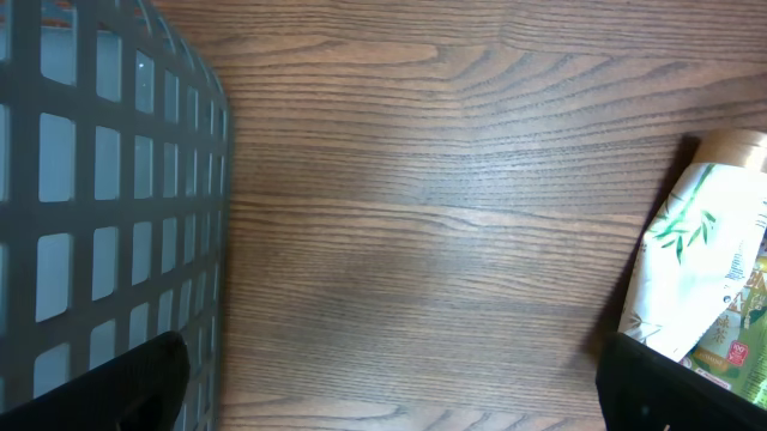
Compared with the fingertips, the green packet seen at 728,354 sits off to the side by 9 in to the right.
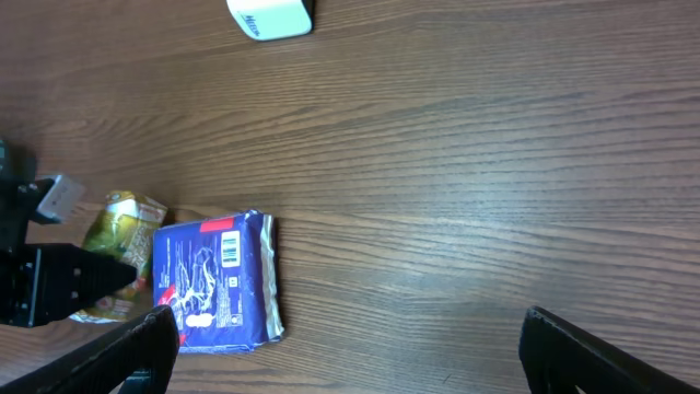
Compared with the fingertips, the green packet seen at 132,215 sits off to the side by 9 in to the left.
